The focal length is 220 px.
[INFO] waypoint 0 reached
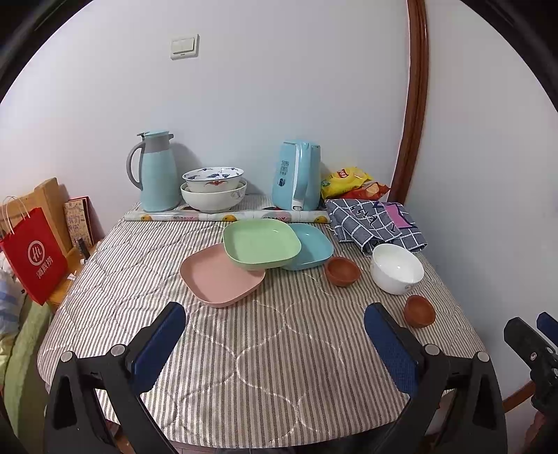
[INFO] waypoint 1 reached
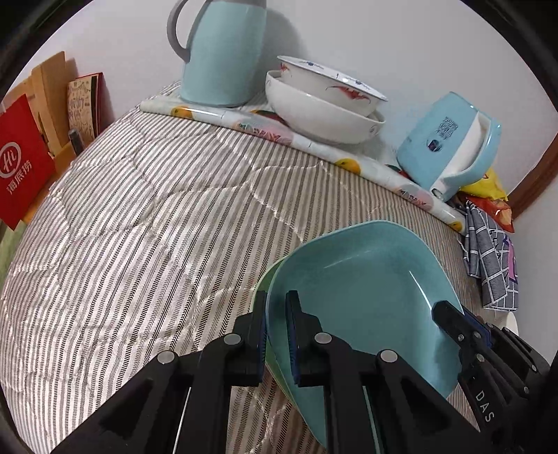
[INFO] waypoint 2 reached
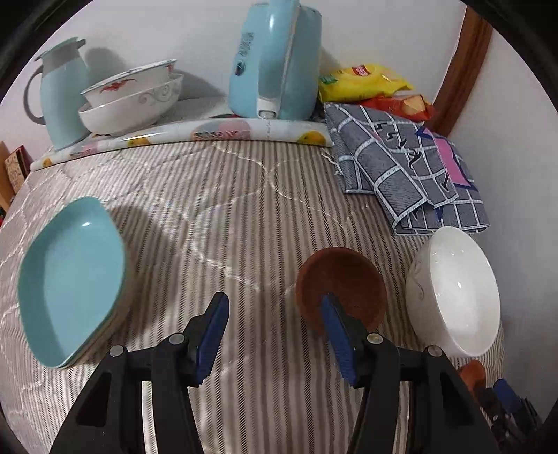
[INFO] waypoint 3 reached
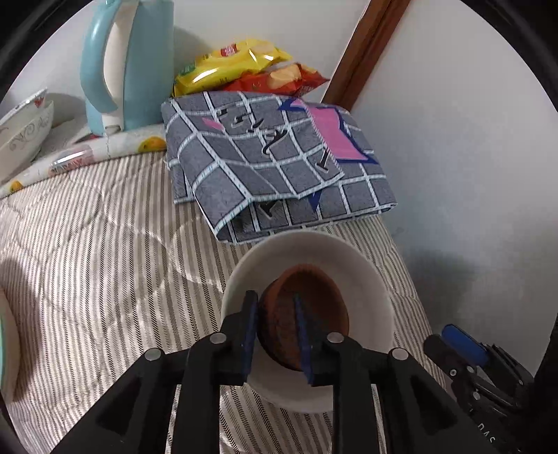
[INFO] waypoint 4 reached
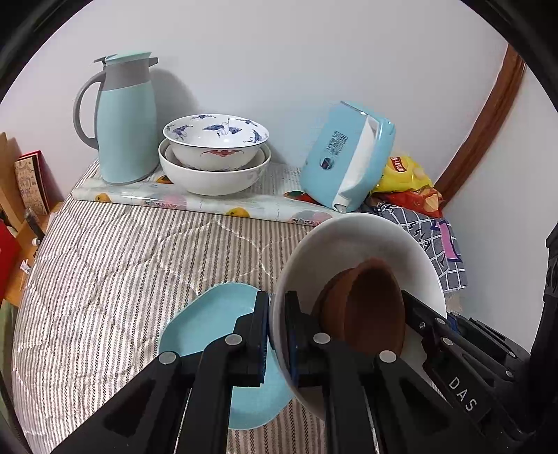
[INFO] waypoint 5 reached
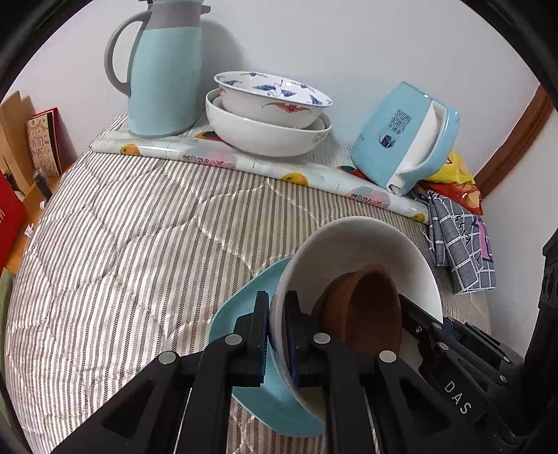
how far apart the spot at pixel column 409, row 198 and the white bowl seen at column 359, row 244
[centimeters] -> 29.5 cm
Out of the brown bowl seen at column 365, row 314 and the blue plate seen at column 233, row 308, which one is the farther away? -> the blue plate
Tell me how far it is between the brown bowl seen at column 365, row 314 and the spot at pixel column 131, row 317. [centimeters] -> 19.8 cm
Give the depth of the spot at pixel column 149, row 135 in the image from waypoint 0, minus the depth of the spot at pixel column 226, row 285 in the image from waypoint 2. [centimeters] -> 29.9 cm
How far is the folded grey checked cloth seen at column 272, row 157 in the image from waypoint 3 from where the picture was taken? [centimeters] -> 21.8 cm
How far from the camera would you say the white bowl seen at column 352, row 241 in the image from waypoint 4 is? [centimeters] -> 13.4 cm
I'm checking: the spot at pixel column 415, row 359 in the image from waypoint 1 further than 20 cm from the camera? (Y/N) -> N
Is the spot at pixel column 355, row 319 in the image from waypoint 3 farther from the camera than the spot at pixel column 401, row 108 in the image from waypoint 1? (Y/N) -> N
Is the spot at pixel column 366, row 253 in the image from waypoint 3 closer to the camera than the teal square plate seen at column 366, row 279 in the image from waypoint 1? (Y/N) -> N
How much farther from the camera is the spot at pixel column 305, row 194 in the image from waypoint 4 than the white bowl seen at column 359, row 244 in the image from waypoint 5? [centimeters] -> 29.4 cm
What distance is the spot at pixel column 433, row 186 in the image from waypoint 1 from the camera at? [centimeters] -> 29.0 cm
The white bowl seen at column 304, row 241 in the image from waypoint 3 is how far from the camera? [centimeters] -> 15.4 cm
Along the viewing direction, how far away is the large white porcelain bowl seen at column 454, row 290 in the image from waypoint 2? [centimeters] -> 16.2 cm
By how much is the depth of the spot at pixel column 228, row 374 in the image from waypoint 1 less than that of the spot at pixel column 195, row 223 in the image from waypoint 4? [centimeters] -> 25.2 cm
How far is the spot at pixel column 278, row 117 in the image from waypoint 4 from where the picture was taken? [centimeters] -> 40.0 cm
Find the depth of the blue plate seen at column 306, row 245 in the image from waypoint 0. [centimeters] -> 49.3 cm
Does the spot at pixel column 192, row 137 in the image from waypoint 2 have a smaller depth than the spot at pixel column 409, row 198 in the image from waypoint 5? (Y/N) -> Y
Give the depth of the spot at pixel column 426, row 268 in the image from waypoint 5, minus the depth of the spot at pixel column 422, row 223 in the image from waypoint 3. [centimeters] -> -20.6 cm
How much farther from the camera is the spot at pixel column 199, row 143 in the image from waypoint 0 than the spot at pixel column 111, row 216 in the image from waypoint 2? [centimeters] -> 42.9 cm
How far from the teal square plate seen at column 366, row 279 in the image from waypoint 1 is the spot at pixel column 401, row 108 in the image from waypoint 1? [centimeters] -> 40.9 cm
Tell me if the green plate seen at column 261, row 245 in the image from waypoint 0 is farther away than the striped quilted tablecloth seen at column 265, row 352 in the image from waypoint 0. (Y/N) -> Y
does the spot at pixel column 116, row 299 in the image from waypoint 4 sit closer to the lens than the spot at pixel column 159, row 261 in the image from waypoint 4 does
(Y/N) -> Y
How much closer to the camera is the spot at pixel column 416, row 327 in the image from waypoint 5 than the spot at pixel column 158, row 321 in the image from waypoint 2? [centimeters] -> 3.0 cm
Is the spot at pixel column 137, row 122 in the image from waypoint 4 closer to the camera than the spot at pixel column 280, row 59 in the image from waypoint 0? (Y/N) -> Y
